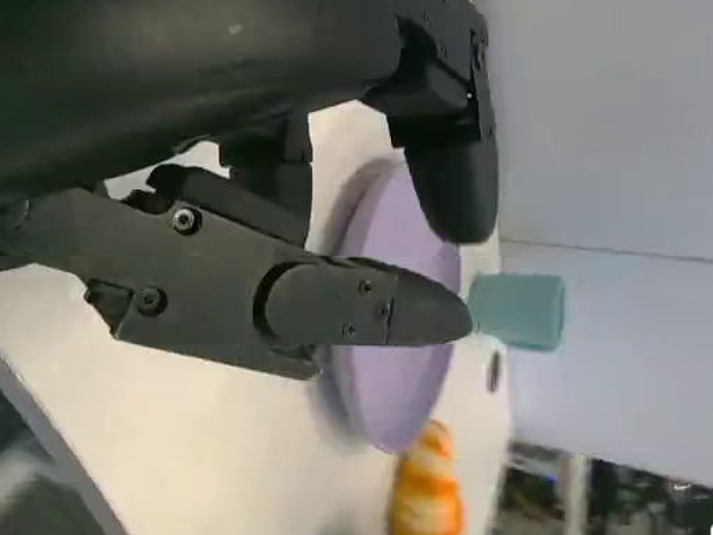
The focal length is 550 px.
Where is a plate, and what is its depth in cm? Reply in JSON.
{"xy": [390, 385], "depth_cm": 41.2}
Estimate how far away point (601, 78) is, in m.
0.579
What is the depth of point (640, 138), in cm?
59.4
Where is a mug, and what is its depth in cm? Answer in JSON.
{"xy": [520, 308], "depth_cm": 60.5}
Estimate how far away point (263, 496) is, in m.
0.278
